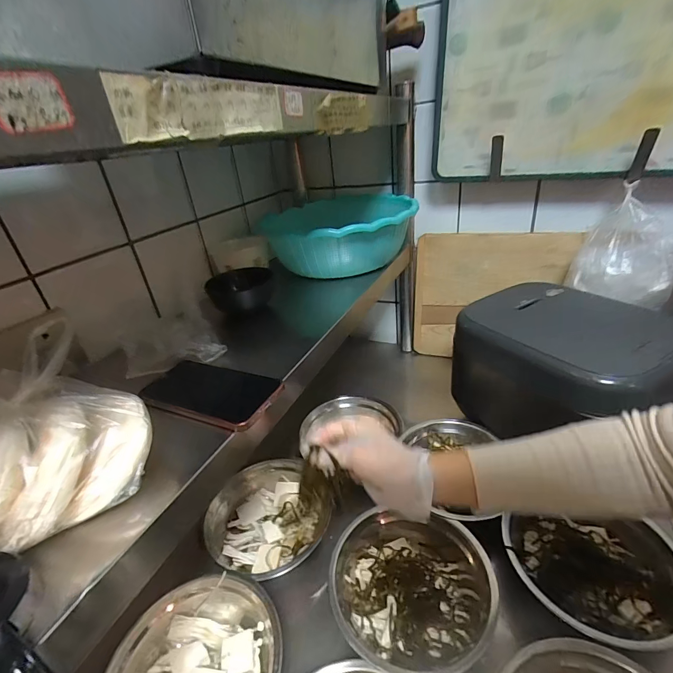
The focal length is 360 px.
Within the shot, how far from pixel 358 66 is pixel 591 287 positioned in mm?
557

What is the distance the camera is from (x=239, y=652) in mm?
420

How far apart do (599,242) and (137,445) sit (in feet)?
2.581

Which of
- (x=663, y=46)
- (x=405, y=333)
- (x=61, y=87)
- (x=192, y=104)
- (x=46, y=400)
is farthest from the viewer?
(x=405, y=333)

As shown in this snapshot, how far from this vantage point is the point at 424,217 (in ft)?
2.729

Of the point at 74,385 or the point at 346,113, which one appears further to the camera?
the point at 346,113

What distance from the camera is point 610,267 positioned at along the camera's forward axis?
2.091 ft

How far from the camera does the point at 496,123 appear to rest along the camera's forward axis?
66.2 cm

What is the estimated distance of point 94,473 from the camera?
0.267 meters

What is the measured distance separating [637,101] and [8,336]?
39.42 inches

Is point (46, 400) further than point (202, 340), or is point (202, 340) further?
point (202, 340)

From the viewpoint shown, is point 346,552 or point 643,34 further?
point 643,34

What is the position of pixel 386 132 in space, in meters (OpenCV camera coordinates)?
(0.106, -0.431, 0.766)

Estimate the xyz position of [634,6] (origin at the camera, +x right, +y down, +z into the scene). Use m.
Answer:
(0.479, -0.531, 0.582)

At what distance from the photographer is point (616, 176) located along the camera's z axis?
0.642 metres

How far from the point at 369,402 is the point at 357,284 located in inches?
9.50

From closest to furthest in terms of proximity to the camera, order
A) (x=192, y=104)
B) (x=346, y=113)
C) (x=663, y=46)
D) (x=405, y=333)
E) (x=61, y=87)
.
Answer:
(x=61, y=87) < (x=192, y=104) < (x=346, y=113) < (x=663, y=46) < (x=405, y=333)

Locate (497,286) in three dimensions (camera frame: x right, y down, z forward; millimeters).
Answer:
(365, -114, 820)

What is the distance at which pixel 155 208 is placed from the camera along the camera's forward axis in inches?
29.34

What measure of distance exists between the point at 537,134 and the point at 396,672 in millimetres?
825

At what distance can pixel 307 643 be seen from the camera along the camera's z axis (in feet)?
1.393

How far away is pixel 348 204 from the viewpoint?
2.654 feet

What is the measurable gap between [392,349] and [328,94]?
70.5 centimetres
